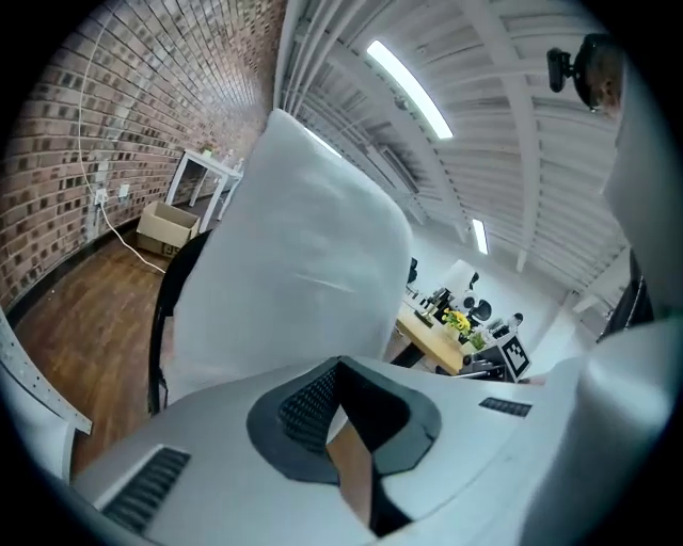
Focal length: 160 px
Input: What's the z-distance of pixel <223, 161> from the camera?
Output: 1.592 m.
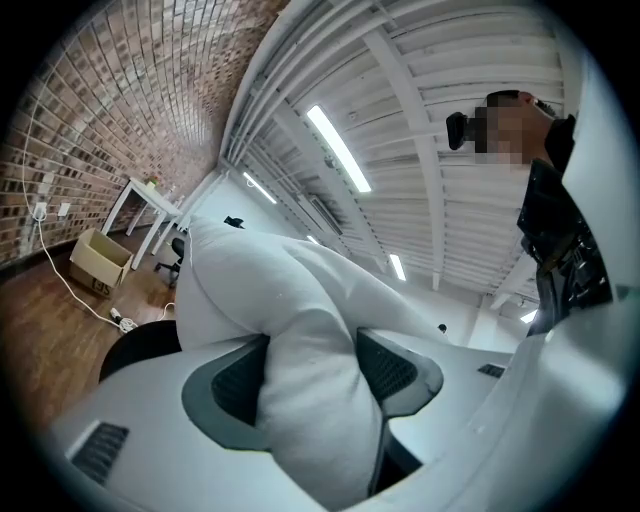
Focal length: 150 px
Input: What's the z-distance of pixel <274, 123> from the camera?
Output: 2.213 m.
